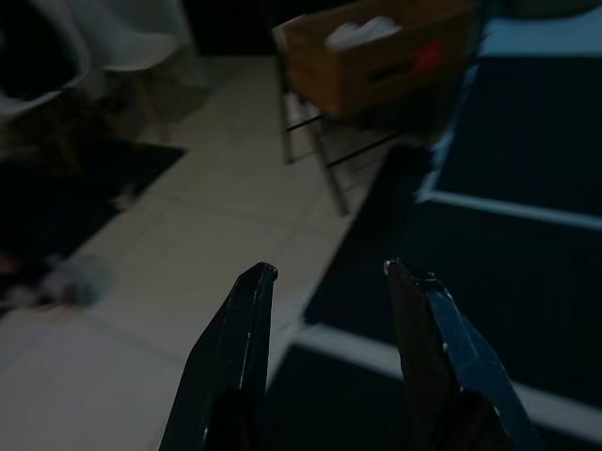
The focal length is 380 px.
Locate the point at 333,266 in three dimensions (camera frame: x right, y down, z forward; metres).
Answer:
(0.082, 0.124, 1.151)

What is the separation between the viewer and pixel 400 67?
1002 mm

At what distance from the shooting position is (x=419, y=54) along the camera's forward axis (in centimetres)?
100.4

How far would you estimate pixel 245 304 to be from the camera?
0.269 ft

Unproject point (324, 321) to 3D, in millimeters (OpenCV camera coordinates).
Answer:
(49, 256, 1024)

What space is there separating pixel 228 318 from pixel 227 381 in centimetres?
1.6

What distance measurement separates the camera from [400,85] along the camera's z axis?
103.6 centimetres

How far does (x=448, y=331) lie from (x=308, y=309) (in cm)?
100.9

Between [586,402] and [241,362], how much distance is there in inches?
40.35

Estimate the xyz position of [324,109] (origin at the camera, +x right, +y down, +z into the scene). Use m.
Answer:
(0.050, -0.309, 1.048)

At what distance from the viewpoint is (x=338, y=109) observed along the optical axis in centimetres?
99.2

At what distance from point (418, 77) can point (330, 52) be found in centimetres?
27.5

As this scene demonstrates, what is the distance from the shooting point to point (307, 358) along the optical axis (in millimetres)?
961

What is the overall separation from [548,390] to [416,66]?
83.1 centimetres

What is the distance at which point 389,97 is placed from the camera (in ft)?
3.410

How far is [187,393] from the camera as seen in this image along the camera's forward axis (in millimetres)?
66

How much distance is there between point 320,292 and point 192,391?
1039 millimetres

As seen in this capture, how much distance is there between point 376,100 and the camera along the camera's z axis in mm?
1024
